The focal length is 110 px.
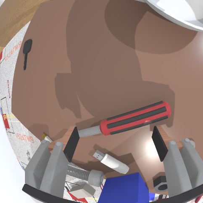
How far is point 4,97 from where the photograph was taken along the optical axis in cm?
19.6

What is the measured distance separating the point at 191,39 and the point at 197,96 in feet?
0.214

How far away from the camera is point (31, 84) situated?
14.9 centimetres

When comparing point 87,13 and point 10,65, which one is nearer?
point 87,13

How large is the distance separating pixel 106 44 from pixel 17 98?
199 millimetres

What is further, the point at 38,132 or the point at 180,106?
the point at 38,132

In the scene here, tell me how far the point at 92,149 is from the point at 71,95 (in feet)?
0.243

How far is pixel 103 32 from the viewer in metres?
0.102

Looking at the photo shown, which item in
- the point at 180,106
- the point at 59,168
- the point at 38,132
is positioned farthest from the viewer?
the point at 38,132

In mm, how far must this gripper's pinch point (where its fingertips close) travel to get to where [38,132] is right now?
142

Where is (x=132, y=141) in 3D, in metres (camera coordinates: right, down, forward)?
(0.035, 0.046, 0.111)

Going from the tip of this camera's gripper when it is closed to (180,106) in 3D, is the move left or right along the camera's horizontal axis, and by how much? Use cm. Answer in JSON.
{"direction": "right", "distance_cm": 6.9}

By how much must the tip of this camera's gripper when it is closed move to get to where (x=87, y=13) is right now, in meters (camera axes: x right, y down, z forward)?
(-0.035, -0.145, 0.003)

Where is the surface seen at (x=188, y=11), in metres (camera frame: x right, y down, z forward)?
(0.098, -0.110, 0.061)

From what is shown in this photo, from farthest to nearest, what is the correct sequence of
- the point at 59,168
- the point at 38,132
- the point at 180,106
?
1. the point at 38,132
2. the point at 180,106
3. the point at 59,168

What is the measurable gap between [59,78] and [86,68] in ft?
0.130

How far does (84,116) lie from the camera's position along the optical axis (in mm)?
124

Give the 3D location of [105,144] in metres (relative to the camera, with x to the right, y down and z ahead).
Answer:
(0.005, 0.052, 0.122)

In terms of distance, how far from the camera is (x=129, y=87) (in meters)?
0.104

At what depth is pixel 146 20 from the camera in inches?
3.34

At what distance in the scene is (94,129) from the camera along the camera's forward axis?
0.109m

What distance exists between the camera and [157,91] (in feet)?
0.312

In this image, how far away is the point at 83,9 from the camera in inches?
4.09

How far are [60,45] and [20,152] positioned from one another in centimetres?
29.9

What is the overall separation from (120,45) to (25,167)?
1.311 ft

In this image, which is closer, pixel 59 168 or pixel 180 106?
pixel 59 168

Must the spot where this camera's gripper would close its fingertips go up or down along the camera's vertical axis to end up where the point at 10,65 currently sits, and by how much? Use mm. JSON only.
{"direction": "up", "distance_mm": 111}
